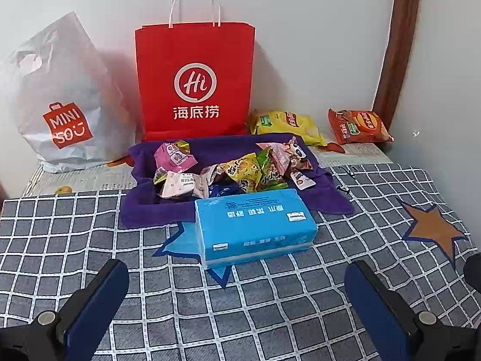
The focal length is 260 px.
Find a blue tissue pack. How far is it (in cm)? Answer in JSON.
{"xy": [253, 228], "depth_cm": 33.1}
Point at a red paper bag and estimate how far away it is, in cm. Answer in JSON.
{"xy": [196, 78], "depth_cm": 48.3}
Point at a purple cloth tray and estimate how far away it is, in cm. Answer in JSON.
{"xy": [142, 206], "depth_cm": 37.3}
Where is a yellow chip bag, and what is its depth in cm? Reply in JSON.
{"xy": [286, 125], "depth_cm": 61.5}
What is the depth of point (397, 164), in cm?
57.6
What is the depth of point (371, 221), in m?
0.417
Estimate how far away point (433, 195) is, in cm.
51.9
